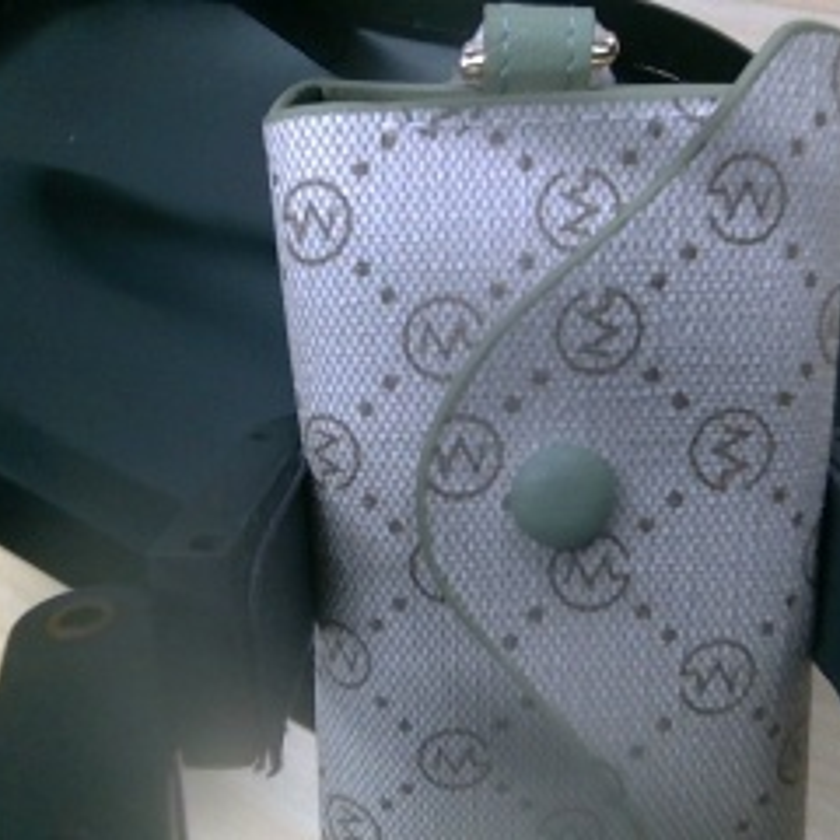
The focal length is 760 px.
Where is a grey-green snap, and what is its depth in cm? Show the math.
Location: (565, 491)
Endpoints: (536, 541), (594, 453)
Size in pixels = √((594 - 536)² + (541 - 453)²) = 105 px
True size ≈ 1.1 cm
Depth = focal length · true size / size in pixels = 760 · 1.1 / 105 = 8.0 cm
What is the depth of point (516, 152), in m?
0.071
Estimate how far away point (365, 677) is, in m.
0.084
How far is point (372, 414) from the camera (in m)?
0.078
